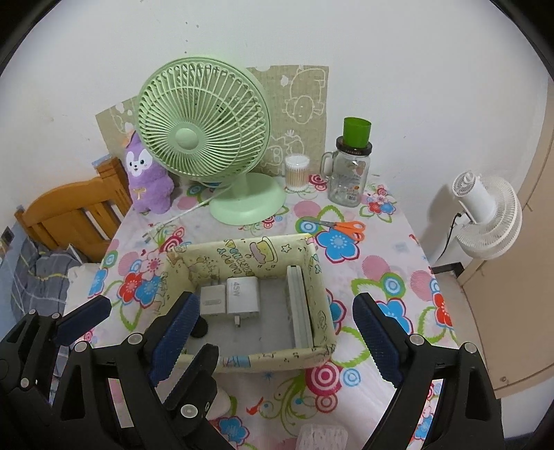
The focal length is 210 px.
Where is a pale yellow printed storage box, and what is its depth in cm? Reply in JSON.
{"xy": [193, 266], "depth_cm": 29.4}
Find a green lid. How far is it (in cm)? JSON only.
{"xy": [356, 128], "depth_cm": 32.0}
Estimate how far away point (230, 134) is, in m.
0.245
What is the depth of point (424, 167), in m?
0.515
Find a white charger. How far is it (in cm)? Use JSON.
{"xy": [243, 289], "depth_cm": 29.1}
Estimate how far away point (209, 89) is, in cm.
19.8
